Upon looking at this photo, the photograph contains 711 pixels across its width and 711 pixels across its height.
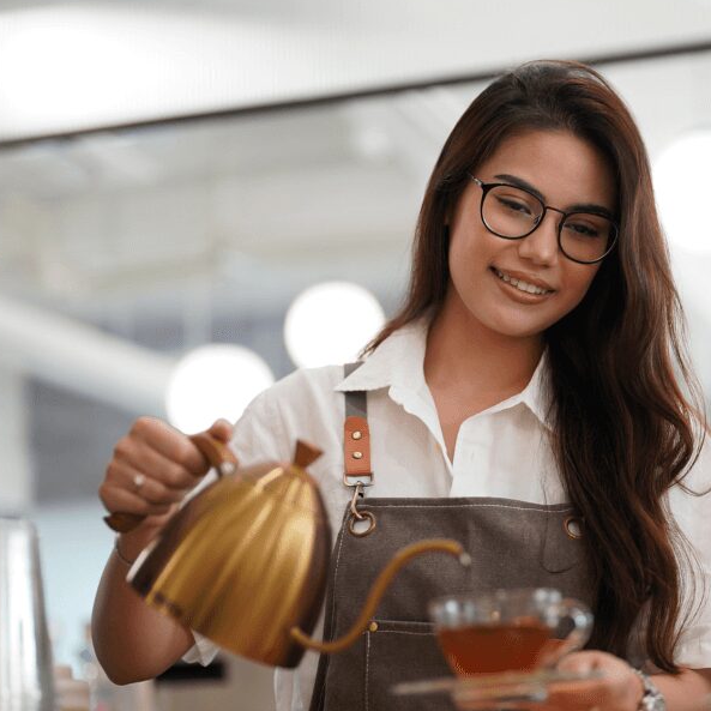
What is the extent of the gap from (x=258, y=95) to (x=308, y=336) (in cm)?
184

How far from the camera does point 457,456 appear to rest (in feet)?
5.52

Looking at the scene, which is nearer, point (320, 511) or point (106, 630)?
point (320, 511)

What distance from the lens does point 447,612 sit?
1101 millimetres

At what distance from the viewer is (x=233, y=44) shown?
3.92 metres

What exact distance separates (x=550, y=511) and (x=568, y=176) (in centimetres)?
39

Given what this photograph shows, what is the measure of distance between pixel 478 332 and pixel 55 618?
15.9 feet

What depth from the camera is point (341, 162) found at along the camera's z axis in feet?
21.1

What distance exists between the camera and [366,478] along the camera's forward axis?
165 cm

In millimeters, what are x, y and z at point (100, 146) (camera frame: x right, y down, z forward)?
(-1132, -924, 6339)

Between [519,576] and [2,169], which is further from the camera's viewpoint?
[2,169]

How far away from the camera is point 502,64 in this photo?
3771mm

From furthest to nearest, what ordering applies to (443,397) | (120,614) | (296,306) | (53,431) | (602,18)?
(53,431) > (296,306) > (602,18) > (443,397) > (120,614)

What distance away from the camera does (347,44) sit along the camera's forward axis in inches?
153

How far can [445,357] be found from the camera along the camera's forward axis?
1.80 m

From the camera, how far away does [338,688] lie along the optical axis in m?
1.56

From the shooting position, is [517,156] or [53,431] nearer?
[517,156]

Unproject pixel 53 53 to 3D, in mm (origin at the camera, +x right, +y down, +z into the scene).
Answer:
(-844, -843, 4002)

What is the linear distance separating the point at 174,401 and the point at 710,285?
8.02 ft

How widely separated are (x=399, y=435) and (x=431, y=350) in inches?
5.9

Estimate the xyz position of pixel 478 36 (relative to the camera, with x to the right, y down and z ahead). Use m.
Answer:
(0.33, -0.85, 3.81)

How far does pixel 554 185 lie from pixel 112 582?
0.68m

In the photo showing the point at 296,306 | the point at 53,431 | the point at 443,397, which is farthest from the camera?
the point at 53,431
